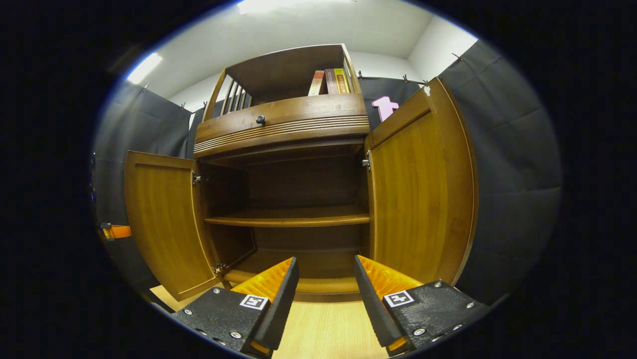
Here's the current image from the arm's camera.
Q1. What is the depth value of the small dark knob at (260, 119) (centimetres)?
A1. about 38.9 centimetres

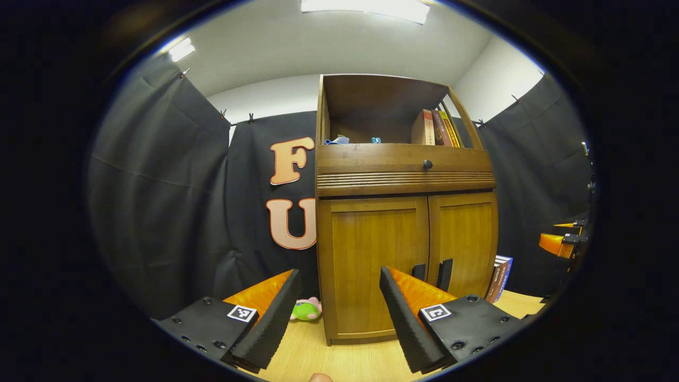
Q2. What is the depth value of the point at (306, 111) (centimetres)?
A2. about 112.3 centimetres

